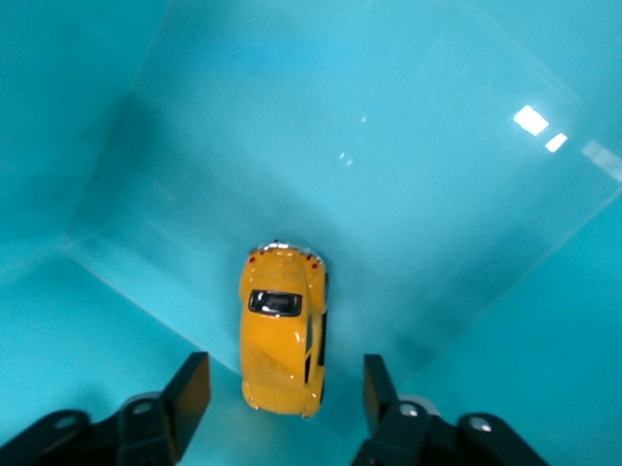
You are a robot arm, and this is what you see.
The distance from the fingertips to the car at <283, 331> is 0.032 m.
